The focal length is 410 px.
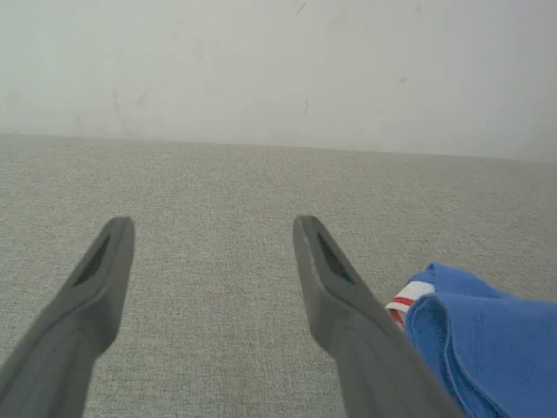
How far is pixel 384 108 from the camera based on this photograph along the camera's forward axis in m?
0.603

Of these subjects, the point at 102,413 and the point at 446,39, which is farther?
the point at 446,39

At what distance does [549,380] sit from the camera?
210mm

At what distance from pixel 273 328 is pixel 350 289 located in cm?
16.5

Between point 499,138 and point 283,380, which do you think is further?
point 499,138

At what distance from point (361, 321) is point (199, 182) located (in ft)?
0.974

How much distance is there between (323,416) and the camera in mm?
204

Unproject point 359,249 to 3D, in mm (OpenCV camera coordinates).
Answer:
(56, 28, 303)

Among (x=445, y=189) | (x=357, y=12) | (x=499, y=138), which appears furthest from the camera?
(x=499, y=138)

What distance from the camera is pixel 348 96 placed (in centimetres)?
58.6

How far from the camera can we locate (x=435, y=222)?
0.341 metres

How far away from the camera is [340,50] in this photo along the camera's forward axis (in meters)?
0.544

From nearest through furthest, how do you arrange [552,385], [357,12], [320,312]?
[320,312]
[552,385]
[357,12]

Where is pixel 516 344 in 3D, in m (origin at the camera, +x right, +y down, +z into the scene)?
(0.111, 0.063, 0.212)

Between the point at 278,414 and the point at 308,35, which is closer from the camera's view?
the point at 278,414

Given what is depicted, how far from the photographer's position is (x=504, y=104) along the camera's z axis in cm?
61.8

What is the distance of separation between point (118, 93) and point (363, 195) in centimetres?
38.1

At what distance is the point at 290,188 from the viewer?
363mm

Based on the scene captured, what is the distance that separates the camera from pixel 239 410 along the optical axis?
20.0 cm

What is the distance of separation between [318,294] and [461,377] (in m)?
0.150

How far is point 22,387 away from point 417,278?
0.730 feet

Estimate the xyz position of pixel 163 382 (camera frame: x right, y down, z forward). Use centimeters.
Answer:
(-5.6, 8.5, 20.4)

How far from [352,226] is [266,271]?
87mm
